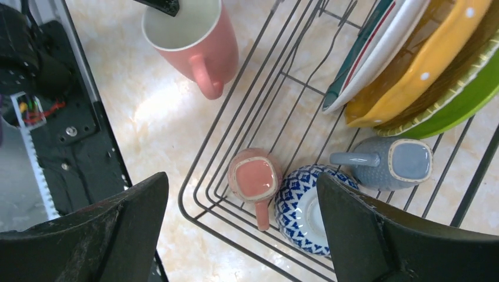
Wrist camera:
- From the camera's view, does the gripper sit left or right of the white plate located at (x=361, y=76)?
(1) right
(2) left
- 2
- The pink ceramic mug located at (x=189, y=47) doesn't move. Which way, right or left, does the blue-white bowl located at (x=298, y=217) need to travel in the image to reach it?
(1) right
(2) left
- 2
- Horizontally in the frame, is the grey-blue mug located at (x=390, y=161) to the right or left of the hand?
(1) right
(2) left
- 1
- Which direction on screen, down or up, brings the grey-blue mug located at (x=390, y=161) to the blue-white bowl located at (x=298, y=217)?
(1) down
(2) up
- 1
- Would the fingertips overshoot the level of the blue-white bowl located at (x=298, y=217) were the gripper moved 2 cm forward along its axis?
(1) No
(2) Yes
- 1
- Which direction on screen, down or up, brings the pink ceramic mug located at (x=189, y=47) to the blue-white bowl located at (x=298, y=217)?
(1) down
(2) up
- 1
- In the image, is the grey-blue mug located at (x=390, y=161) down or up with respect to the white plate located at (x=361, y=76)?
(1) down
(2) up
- 1
